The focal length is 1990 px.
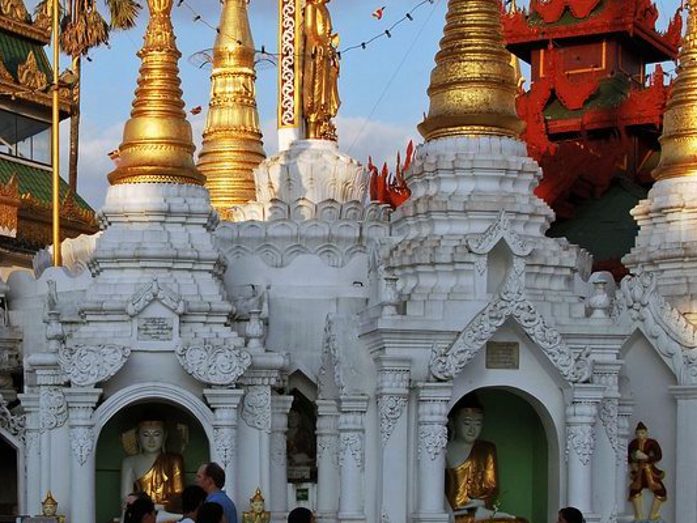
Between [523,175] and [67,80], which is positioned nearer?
[523,175]

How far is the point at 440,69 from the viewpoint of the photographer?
25683 mm

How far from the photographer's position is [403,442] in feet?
76.6

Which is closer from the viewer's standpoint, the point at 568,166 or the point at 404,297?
the point at 404,297

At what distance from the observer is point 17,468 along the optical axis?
2679 cm

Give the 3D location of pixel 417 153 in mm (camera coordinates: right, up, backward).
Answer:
(880, 1376, -25455)

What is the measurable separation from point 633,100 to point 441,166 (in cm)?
2295

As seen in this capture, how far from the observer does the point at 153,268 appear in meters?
24.3

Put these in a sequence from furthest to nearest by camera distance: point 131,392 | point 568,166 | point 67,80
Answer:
point 67,80 → point 568,166 → point 131,392

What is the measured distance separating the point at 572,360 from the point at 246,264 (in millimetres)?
4944

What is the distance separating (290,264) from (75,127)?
2057 cm

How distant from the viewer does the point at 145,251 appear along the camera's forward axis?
24.3m

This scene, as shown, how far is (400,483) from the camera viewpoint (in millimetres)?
23235

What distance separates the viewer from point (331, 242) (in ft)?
86.7

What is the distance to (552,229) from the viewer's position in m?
45.1

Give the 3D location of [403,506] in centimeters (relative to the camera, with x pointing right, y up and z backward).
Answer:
(62, -282, -2322)

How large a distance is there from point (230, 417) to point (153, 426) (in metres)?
1.31

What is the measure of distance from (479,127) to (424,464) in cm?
454

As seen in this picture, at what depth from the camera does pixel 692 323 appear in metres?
26.9

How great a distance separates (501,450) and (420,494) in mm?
2104

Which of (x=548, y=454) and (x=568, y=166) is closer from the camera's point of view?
(x=548, y=454)

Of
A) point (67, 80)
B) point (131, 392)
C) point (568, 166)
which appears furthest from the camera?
point (67, 80)

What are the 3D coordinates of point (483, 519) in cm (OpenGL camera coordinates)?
(159, -307, -2409)
